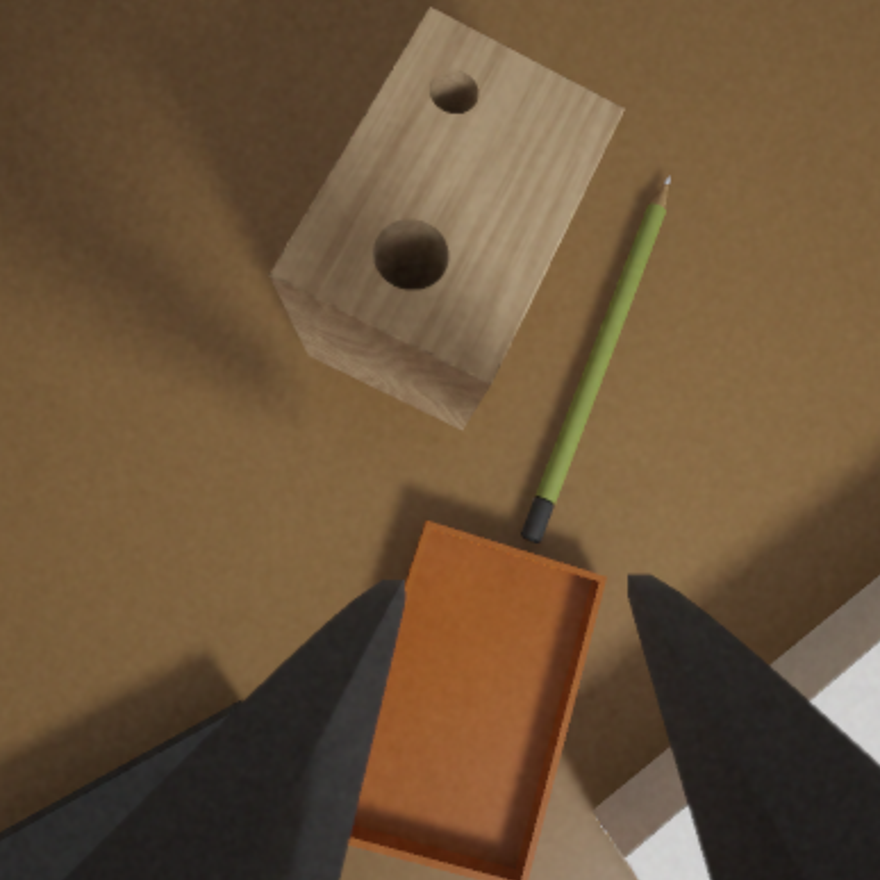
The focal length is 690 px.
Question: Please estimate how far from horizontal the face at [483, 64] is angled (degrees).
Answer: about 0°

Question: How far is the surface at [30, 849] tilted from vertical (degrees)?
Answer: about 90°

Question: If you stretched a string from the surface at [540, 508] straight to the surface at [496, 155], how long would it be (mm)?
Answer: about 113 millimetres

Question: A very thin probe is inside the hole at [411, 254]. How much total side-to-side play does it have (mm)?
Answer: about 18 millimetres

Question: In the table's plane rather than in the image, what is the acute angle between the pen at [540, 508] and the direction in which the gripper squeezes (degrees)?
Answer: about 67°

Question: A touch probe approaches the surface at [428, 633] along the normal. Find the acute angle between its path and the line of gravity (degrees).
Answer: about 0°

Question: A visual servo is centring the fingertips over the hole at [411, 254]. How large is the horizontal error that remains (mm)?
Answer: about 84 millimetres

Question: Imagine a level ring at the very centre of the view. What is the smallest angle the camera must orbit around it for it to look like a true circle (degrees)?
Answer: about 8°

